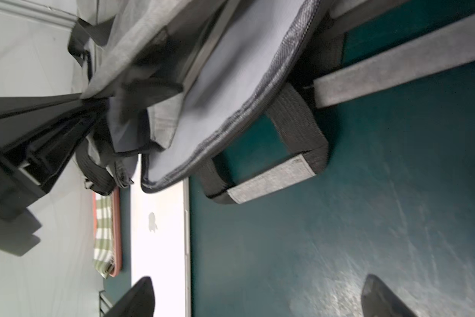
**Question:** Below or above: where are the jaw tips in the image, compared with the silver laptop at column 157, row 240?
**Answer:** below

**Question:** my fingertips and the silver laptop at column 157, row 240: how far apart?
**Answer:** 0.360 metres

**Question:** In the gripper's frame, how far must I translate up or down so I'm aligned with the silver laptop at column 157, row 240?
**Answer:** down: 0.220 metres

